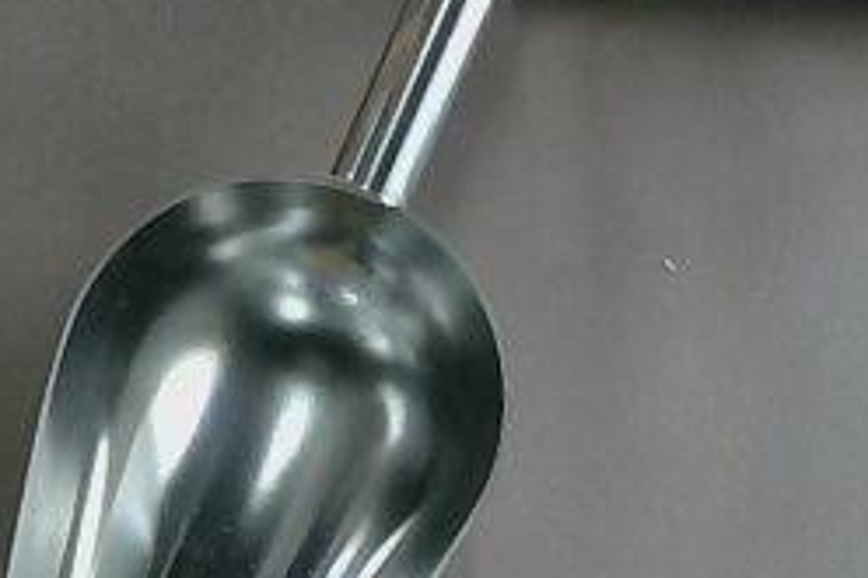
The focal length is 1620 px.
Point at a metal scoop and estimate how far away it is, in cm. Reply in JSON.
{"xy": [271, 411], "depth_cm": 35.9}
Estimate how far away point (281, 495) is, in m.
0.358
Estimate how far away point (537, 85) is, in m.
0.401
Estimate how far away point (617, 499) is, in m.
0.387
